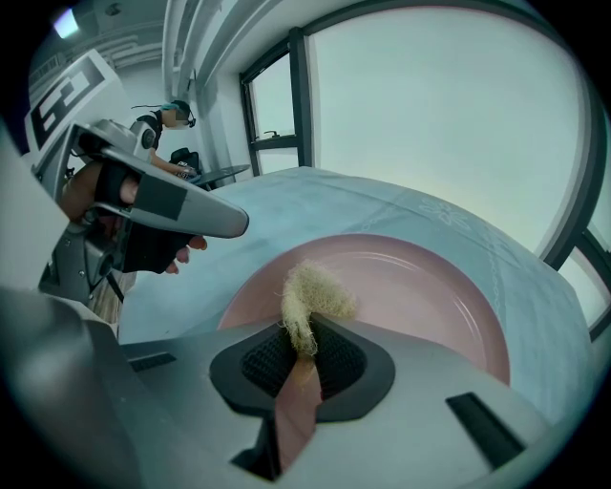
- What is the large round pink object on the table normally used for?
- It is normally used for holding or serving food.
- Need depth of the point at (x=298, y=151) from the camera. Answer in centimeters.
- It's roughly 100.1 centimeters from the lens.
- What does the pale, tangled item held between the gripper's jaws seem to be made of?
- It seems to be made of coarse, loosely tangled fibres.
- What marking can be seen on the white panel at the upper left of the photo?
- The panel bears a black-and-white square marker with a blocky geometric pattern.
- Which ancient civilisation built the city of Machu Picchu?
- Machu Picchu was built by the Inca civilisation.
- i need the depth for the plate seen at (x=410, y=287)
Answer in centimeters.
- Maybe 14.3 centimeters.
